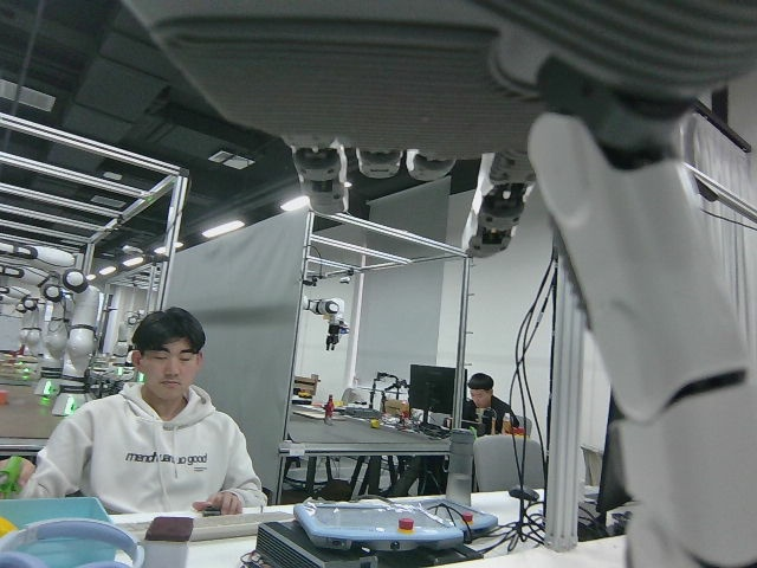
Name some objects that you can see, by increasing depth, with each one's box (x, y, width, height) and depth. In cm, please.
- light blue plastic basket: [0, 497, 116, 71], 74.8 cm
- white keyboard: [118, 511, 177, 30], 115.6 cm

